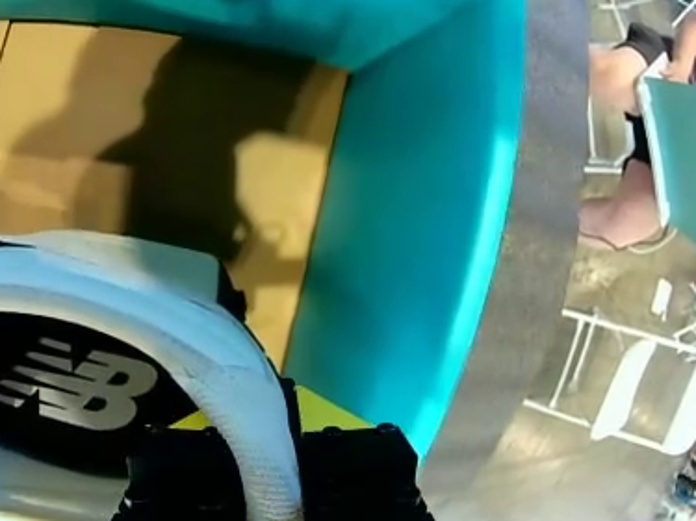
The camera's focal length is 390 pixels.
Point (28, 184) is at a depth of 15.9 centimeters.
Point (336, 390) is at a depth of 16.7 centimeters.
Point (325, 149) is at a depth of 21.7 centimeters.
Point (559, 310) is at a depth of 33.6 centimeters.
